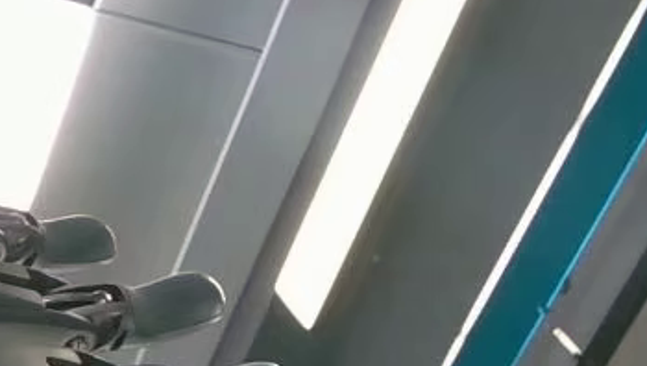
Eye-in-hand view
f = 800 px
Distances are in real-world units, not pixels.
[request] what is distance between point [627, 148] and point [10, 163]
Roughly is fine.
[reply] Best guess: 1.5 m.
[request] With point [627, 148] as zero, what's the depth of point [224, 257]? Roughly is fine.
[reply] 1.0 m farther.
[request] Calculate the distance from point [538, 21] to point [237, 167]. Roughly is fine.
[reply] It comes to 0.9 m.
[request] Checking: how far is point [237, 167] from my camera right now? Roughly is fine.
[reply] Depth: 2.3 m.
[request] In this picture, how far from the camera is point [10, 163]? Roughly is fine.
[reply] Roughly 2.1 m.
[request] Check: point [305, 41] nearer than 4 m to camera? (yes/no)
[reply] Yes
[request] Is point [261, 250] nearer the camera than point [538, 21], or is it the reverse?
[reply] I'd say point [538, 21].
